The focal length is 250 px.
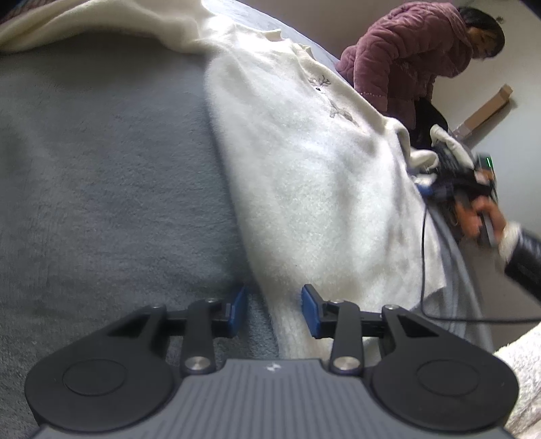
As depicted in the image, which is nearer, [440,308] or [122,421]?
[122,421]

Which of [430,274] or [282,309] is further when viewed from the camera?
[430,274]

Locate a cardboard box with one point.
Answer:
[487,108]

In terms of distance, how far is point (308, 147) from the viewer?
0.888ft

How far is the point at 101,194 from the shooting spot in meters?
0.130

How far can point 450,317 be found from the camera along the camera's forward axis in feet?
1.148

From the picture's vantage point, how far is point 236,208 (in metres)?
0.186

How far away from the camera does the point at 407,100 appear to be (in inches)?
28.75

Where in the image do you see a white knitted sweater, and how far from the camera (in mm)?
[304,162], 249 mm

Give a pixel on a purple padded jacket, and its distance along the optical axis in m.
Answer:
(406, 61), 0.609 m

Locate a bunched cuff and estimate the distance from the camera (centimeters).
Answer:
(423,159), 48.4 centimeters

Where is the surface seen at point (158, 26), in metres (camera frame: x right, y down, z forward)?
(-0.133, -0.235, 0.200)

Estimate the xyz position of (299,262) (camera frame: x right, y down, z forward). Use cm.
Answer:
(1.9, 2.4, 18.3)

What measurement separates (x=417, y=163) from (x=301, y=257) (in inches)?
17.86

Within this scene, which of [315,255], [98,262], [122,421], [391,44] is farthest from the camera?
[391,44]

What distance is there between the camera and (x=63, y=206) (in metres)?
0.111

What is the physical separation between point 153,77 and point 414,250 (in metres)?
0.391

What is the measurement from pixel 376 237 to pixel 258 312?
0.169 metres

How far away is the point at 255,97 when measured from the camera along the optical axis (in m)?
0.262

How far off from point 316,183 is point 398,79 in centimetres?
71.3

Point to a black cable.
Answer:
(422, 253)

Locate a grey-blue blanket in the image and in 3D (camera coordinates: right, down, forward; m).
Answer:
(101, 169), at (-0.113, -0.040, 0.136)

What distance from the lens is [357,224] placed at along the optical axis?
0.835 feet
